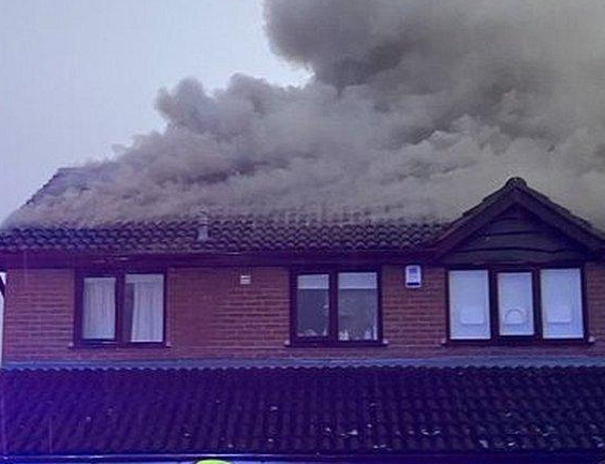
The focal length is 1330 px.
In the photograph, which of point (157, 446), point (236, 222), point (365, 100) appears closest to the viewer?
point (157, 446)

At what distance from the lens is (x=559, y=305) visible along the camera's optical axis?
17659 millimetres

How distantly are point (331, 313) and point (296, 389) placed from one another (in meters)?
1.44

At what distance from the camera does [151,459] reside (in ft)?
50.4

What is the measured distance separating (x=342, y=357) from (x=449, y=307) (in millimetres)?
1581

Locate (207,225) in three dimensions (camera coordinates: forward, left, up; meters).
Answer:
(18.32, 1.31, 0.09)

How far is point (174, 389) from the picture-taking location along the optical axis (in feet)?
55.4

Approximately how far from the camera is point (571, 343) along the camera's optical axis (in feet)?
57.2

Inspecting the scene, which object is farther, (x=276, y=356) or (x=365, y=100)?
(x=365, y=100)

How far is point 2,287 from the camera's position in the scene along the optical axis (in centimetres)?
1835

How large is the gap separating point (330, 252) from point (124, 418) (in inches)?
139

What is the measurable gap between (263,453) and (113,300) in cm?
387

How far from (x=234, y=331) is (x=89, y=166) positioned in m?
4.91

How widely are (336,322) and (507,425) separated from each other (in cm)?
305

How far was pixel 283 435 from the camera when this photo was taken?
15.5m

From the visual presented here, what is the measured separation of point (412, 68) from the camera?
74.3 ft

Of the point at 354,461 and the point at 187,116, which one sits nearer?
the point at 354,461

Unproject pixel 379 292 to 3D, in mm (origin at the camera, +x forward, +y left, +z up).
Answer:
(17819, -1025, -803)

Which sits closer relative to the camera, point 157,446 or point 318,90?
point 157,446

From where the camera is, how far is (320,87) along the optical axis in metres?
21.9

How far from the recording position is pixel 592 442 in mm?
15263

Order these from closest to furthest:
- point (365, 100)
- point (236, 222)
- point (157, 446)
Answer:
point (157, 446)
point (236, 222)
point (365, 100)

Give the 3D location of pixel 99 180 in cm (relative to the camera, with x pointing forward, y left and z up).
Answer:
(1991, 306, 77)
